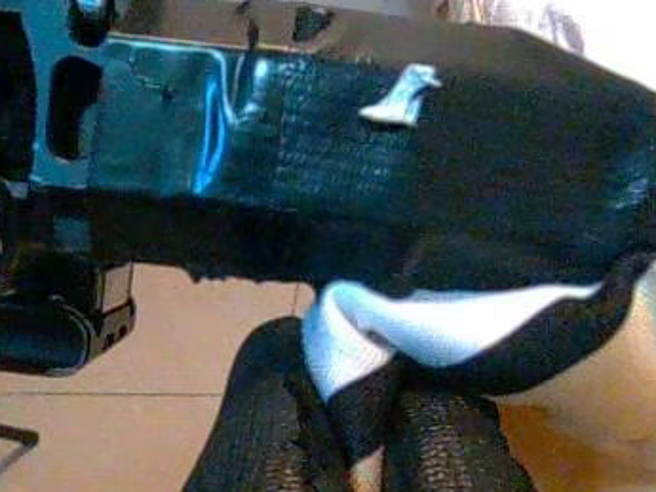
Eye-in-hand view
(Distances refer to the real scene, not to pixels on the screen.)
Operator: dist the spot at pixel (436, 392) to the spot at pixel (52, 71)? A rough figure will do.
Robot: ~2 inches.
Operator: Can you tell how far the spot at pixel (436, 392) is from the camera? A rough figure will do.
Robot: ~3 inches.
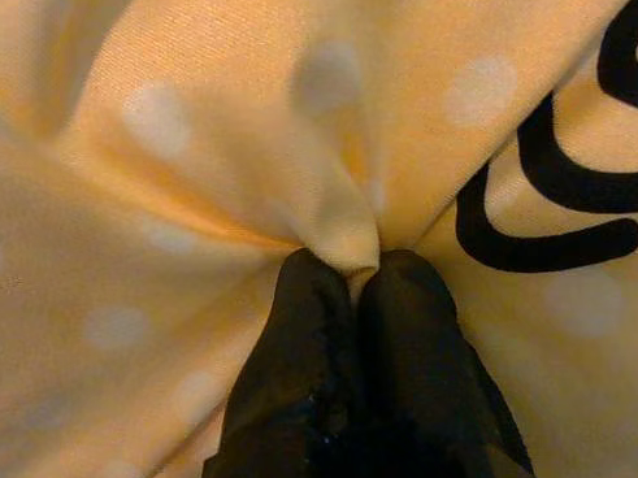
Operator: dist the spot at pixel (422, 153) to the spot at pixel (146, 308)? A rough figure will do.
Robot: ~2 inches.
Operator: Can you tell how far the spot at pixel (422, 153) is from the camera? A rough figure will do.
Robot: ~3 inches.
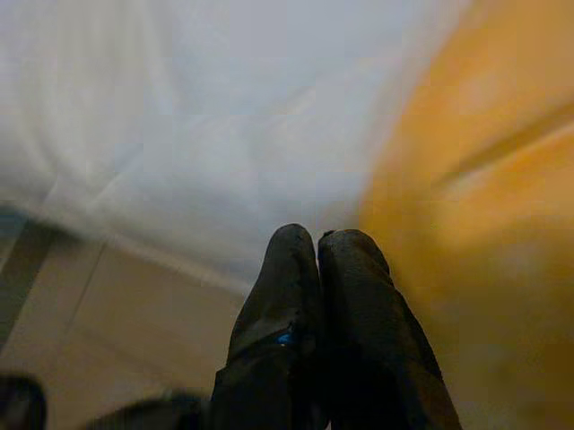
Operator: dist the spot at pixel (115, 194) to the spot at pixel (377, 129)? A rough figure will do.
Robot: ~5 inches.
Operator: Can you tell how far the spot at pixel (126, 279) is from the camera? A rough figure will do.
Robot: ~34 inches.
